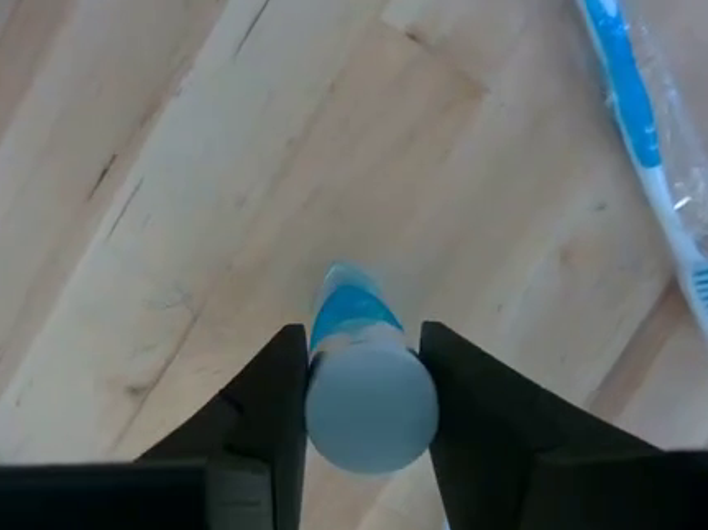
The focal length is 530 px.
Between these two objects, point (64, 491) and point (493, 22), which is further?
point (493, 22)

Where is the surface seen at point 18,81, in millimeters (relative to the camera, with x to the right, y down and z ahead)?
(-116, -64, 177)

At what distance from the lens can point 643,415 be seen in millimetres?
195

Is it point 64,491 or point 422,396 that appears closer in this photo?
point 64,491

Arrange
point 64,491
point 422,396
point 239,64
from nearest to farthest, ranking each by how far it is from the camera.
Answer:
point 64,491 → point 422,396 → point 239,64

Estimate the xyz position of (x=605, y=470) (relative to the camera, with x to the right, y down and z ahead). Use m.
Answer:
(0.022, 0.018, 0.049)

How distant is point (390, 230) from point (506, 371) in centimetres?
10.7

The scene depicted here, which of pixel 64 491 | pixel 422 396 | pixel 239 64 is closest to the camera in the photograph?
pixel 64 491

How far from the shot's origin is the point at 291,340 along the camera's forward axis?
9.7cm

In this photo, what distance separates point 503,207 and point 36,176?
0.162 m

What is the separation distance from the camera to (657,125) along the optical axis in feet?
0.606

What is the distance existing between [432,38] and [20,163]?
0.488 feet

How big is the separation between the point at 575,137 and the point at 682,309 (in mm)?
71

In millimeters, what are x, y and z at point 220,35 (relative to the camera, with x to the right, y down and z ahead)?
(-45, -78, 178)

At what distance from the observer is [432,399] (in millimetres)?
88

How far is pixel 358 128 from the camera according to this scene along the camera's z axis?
182mm

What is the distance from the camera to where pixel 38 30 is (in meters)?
0.175

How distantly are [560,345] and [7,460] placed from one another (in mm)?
205

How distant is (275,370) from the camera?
0.082m

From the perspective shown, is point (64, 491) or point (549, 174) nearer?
point (64, 491)

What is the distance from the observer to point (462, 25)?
7.09 inches

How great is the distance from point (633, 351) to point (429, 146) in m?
0.101

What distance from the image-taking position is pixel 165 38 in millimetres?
177
